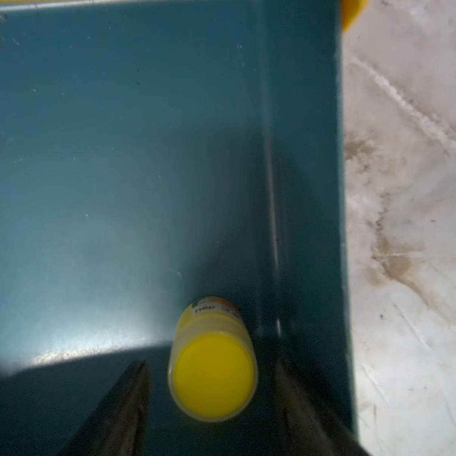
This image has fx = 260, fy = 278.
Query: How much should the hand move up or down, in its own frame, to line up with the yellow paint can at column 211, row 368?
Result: up: 0.3 cm
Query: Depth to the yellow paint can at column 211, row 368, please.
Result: approx. 9.4 cm
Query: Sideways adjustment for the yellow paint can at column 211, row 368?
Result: left: 0.1 cm
